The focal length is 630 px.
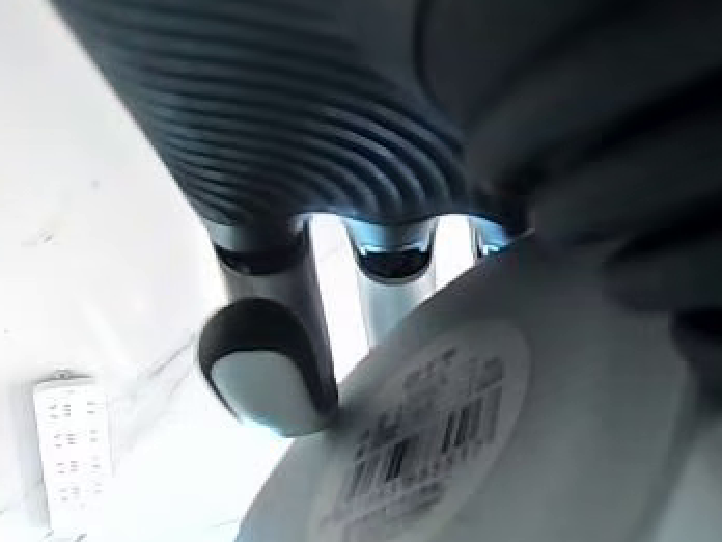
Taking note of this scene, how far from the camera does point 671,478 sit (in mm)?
55

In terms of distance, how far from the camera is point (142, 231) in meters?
0.77

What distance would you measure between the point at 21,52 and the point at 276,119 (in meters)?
0.67

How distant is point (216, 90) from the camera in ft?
0.25

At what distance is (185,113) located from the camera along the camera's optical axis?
0.08m

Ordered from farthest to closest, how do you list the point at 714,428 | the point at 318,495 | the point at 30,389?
the point at 30,389, the point at 318,495, the point at 714,428

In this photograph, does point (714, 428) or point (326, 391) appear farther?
point (326, 391)

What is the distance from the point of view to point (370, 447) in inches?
4.13

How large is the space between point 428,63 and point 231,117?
2.7 centimetres

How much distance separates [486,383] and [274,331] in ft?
0.13

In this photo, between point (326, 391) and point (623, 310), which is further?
point (326, 391)

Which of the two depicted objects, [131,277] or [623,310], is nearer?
[623,310]

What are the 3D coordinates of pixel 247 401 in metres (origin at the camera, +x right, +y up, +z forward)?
(-0.020, -0.024, 0.117)

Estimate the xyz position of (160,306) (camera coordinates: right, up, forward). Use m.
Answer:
(-0.233, -0.045, 0.816)

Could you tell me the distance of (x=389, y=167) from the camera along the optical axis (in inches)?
3.42

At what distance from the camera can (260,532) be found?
0.12 m

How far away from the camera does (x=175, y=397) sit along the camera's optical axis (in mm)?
884

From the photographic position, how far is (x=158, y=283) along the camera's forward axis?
803 mm

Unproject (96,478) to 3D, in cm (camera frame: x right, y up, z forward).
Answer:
(-33.1, -26.7, 86.0)

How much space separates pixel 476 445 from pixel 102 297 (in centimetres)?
76.0

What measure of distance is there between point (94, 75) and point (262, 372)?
65.9 cm

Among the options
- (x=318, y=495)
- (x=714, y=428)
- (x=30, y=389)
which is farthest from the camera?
(x=30, y=389)
